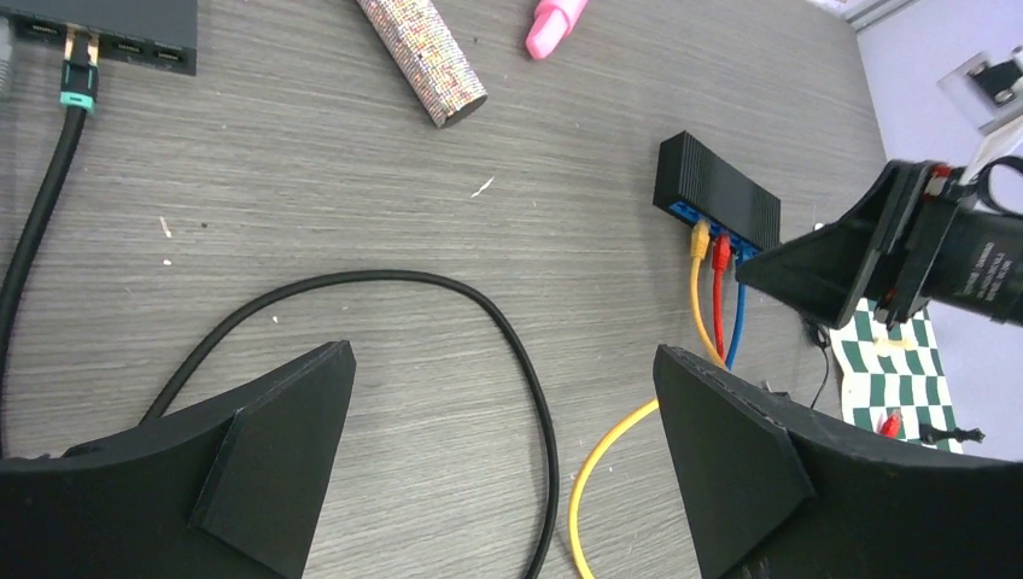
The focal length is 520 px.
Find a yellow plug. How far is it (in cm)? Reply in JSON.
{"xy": [701, 229], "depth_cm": 44.8}
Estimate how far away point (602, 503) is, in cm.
35.4
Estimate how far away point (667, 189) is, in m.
0.438
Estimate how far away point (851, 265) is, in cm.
30.9
